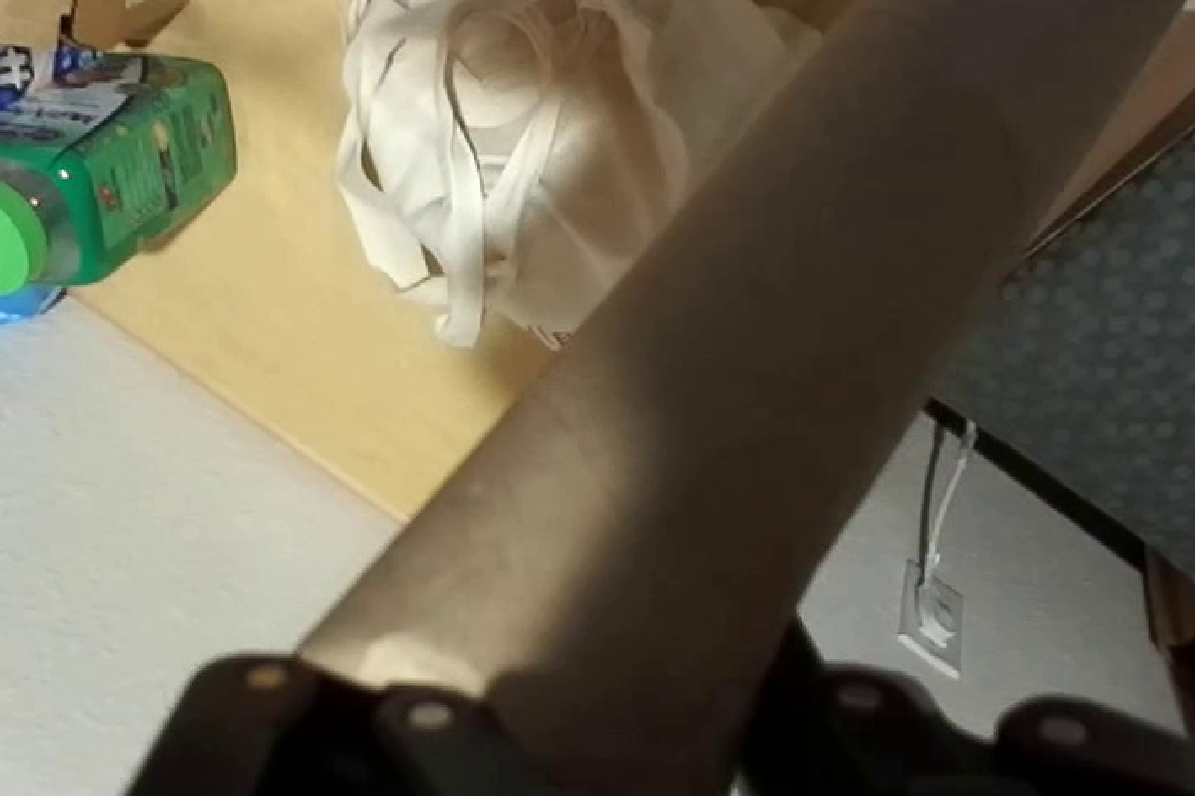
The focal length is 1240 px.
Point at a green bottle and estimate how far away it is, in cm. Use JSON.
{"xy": [91, 167], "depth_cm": 63.5}
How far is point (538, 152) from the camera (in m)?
0.576
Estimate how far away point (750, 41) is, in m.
0.563
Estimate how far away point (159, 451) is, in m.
0.860
